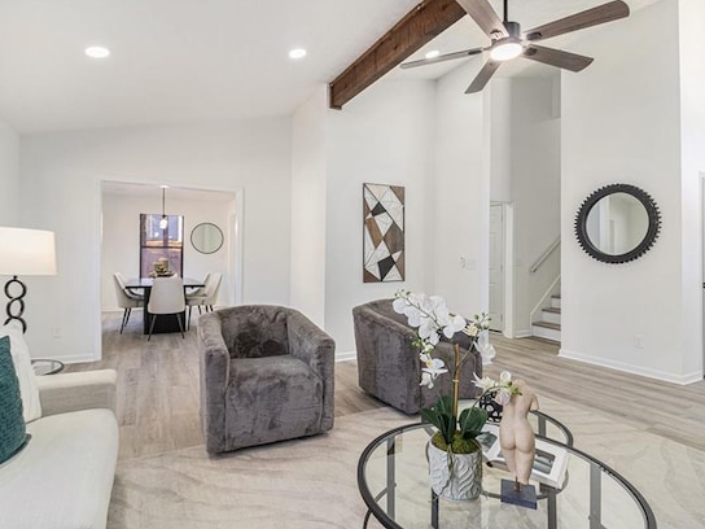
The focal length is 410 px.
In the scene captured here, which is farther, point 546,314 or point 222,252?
point 222,252

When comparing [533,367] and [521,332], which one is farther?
[521,332]

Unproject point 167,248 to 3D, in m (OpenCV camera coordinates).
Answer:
(-4.10, -0.36, 9.13)

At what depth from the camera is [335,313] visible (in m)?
4.74

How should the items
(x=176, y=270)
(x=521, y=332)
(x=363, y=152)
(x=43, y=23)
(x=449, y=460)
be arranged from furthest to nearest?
(x=176, y=270), (x=521, y=332), (x=363, y=152), (x=43, y=23), (x=449, y=460)

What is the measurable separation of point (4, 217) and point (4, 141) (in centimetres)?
68

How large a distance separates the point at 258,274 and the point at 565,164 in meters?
4.02

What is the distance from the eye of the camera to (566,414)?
10.1 feet

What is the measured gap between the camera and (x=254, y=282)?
5.38 meters

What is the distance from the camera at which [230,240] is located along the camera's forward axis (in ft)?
31.2

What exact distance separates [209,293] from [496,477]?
5913 mm

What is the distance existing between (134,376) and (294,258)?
231 cm

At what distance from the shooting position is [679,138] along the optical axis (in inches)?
152

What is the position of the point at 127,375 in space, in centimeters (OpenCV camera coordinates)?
(-222, 109, 405)

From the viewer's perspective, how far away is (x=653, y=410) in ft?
10.5

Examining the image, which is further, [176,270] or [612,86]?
[176,270]

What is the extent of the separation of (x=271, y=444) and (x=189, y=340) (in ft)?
11.7

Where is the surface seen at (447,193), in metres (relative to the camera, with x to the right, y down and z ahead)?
(1.25, -0.92, 5.37)

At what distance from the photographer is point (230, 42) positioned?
9.95 ft

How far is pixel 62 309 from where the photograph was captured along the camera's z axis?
440cm

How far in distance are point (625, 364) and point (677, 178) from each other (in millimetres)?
1918

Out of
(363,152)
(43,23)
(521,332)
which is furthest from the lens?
(521,332)

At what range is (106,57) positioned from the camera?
290 cm
